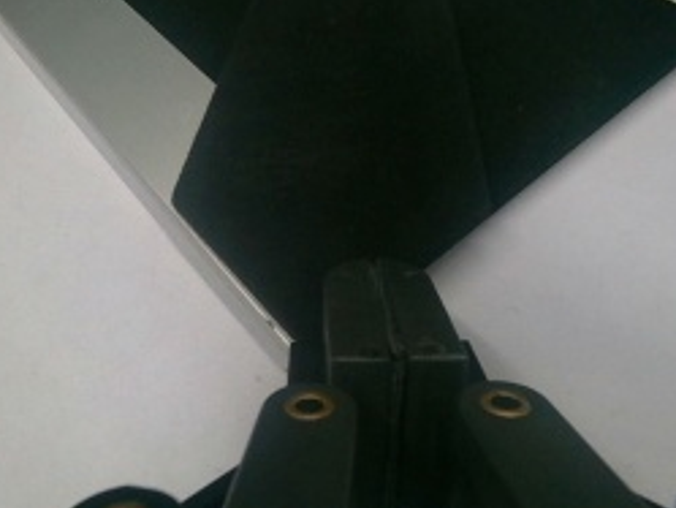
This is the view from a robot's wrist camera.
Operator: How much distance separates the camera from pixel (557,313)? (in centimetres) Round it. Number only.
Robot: 12
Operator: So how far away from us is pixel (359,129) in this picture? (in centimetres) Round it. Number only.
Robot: 13
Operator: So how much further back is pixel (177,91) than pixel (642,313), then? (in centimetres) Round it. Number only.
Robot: 3
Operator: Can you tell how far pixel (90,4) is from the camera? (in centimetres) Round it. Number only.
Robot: 17
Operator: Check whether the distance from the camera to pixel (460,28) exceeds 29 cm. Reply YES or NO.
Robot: NO
